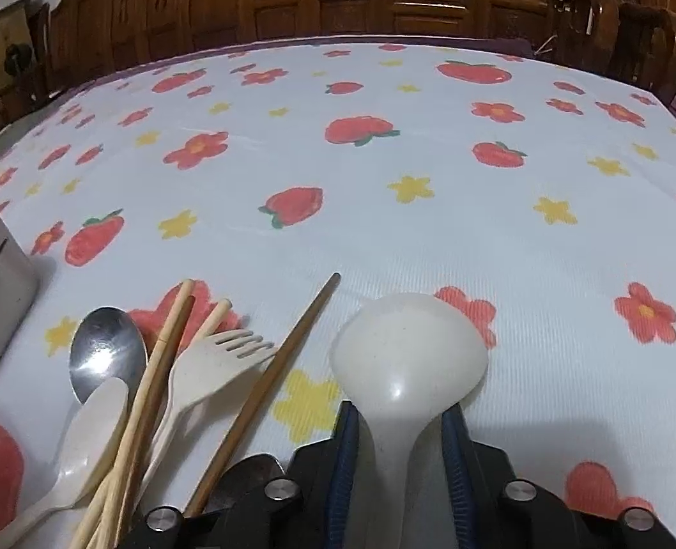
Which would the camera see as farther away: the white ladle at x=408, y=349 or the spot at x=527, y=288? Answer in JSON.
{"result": "spot at x=527, y=288"}
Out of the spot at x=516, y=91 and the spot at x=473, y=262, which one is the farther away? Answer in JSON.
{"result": "spot at x=516, y=91"}
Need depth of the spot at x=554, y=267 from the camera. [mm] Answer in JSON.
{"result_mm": 165}
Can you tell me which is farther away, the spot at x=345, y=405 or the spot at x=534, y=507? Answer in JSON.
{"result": "spot at x=345, y=405"}
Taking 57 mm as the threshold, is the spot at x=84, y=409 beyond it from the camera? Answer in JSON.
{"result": true}
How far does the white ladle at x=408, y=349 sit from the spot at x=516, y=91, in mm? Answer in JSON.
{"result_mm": 318}
